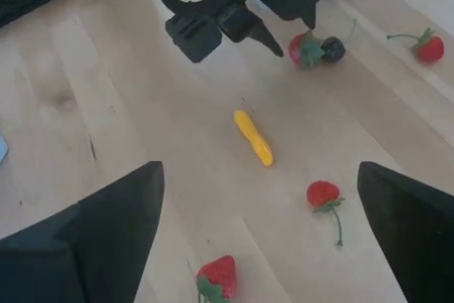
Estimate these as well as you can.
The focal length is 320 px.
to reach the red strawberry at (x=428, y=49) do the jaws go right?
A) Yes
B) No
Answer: A)
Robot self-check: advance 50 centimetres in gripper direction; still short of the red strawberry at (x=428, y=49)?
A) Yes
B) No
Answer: B)
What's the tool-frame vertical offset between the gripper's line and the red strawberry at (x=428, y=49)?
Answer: Up 1.4 centimetres.
